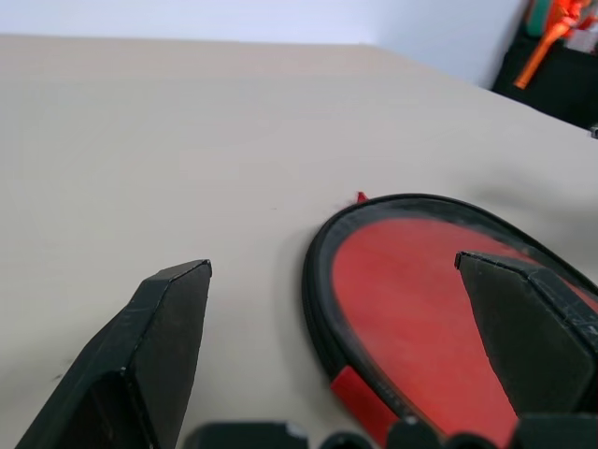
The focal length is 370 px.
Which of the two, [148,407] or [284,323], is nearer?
[148,407]

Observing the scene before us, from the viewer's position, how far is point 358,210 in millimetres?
238

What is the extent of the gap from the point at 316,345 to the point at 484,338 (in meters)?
0.083

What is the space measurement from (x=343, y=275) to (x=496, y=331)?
109 millimetres

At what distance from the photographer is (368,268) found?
0.656 feet

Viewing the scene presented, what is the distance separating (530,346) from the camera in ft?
0.238

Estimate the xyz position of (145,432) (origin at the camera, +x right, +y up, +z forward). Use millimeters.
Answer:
(-27, -36, 63)

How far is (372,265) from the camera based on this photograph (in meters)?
0.203

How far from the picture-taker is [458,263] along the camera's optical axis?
10.6 centimetres

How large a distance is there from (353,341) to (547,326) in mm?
94

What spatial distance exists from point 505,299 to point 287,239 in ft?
0.494

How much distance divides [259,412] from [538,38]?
4.260 feet

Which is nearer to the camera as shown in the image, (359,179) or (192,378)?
(192,378)

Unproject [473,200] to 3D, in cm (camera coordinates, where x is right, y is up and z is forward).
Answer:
(14.5, 2.1, 30.3)

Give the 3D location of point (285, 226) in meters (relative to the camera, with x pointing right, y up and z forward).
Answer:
(-0.008, -0.001, 0.233)

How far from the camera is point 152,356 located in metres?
0.066

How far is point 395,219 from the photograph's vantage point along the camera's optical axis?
24.3cm

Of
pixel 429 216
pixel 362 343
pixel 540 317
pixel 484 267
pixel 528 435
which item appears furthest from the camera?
pixel 429 216

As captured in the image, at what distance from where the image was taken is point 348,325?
6.43 inches

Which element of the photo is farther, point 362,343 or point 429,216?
point 429,216

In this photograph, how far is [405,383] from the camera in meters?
0.148

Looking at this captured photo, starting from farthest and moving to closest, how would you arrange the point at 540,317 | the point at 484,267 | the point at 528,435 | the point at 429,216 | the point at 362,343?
the point at 429,216, the point at 362,343, the point at 484,267, the point at 540,317, the point at 528,435

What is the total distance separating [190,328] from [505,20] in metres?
1.238
